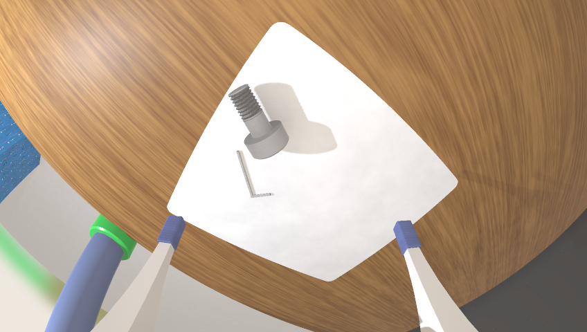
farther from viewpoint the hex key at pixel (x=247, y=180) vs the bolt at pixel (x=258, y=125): the hex key
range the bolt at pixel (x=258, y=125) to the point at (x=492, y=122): 28 cm
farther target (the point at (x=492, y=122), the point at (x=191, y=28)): the point at (x=492, y=122)
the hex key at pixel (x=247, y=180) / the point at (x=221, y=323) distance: 274 cm
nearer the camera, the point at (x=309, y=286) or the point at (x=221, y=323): the point at (x=309, y=286)
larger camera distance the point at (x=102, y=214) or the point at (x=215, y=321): the point at (x=215, y=321)
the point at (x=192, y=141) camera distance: 24 cm
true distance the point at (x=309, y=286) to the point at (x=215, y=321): 254 cm
